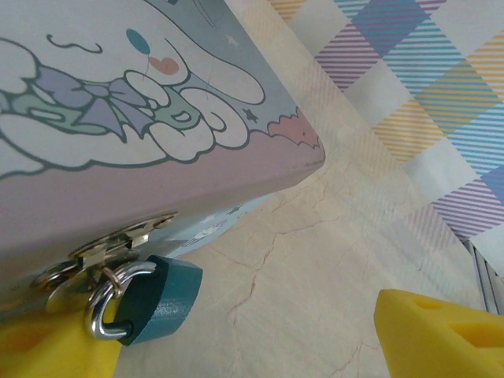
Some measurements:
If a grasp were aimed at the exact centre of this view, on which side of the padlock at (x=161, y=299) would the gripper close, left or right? Right
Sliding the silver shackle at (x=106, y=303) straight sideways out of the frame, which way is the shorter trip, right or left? Left
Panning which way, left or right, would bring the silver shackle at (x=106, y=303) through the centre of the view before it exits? Left
